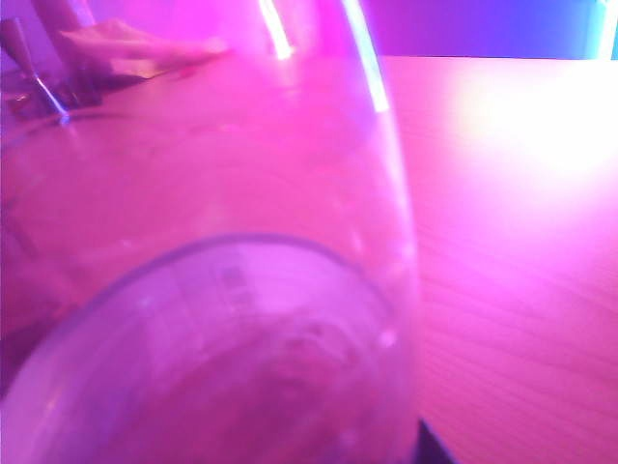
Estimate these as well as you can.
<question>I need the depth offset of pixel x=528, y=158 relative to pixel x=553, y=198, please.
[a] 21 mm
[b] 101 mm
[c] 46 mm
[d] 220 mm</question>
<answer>c</answer>
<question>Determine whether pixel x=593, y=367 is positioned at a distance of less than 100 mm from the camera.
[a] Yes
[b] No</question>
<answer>b</answer>
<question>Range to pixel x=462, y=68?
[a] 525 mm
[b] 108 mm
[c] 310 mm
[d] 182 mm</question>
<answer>a</answer>
